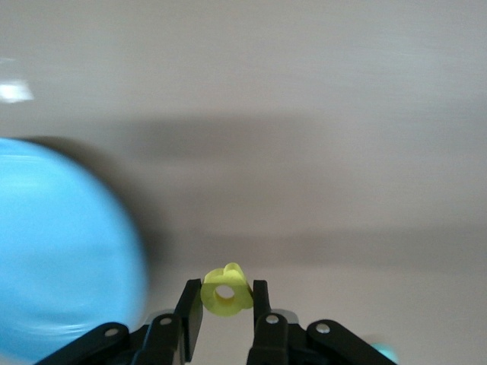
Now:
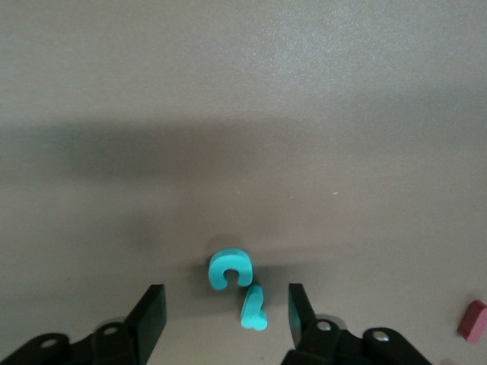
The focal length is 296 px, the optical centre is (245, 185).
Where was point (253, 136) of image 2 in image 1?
[394, 281]
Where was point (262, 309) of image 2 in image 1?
out of view
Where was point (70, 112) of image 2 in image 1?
[277, 257]
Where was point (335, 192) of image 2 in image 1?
[449, 322]
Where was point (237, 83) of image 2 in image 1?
[389, 249]
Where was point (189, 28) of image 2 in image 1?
[363, 217]
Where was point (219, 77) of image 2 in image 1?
[378, 245]
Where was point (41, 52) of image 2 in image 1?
[268, 224]
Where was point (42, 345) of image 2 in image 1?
on the gripper
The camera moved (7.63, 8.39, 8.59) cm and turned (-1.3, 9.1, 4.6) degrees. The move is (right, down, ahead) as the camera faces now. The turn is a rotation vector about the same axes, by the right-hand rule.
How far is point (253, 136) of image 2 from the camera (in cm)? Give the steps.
Same point in image 1: (394, 281)
Lens distortion: small
With the camera's turn undone = (394, 281) rotated by (1.3, -9.1, -4.6) degrees = (345, 258)
Shift in y = 258 - 136 = 122 px
Pixels from centre = 258 - 185 = 73 px
Depth = (focal length × move down - pixels from centre × move ahead) / shift = (296 × 8.39 - 73 × 8.59) / 122 = (2483.44 - 627.07) / 122 = 1856.37 / 122 = 15.2 cm
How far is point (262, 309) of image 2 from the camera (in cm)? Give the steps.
Same point in image 1: out of view, so can't triangulate
Estimated depth ≈ 18.2 cm
